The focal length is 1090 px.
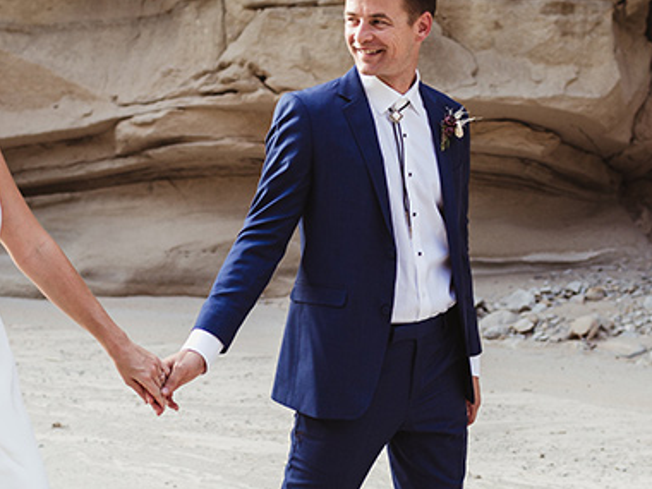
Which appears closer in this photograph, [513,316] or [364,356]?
[364,356]

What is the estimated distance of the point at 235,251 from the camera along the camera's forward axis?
8.29 ft

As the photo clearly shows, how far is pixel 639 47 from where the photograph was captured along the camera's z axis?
10553mm

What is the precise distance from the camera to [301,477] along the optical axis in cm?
246

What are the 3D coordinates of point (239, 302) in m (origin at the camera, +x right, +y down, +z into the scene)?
(-0.20, 0.13, 2.54)

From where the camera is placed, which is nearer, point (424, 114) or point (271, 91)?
point (424, 114)

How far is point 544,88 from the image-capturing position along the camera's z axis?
967 centimetres

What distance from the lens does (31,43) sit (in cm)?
1077

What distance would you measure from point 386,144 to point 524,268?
824cm

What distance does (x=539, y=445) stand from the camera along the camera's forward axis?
5.23 m

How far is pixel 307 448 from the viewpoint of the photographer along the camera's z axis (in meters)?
2.46

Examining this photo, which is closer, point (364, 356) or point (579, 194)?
point (364, 356)

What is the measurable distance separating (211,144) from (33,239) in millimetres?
7888

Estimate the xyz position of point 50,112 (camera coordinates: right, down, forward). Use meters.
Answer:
(-2.67, -1.29, 10.78)

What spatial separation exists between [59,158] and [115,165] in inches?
26.9

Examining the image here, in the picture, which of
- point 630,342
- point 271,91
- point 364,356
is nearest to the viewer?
point 364,356

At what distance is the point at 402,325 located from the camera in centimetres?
251

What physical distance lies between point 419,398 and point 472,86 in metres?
7.43

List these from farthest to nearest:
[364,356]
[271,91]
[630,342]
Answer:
[271,91] > [630,342] > [364,356]

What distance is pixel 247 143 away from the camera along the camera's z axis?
1019 centimetres

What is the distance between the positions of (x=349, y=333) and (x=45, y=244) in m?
0.70

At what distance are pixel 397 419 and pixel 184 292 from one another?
318 inches

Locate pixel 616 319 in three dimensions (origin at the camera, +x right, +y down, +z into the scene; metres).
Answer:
(2.33, 0.60, 8.59)
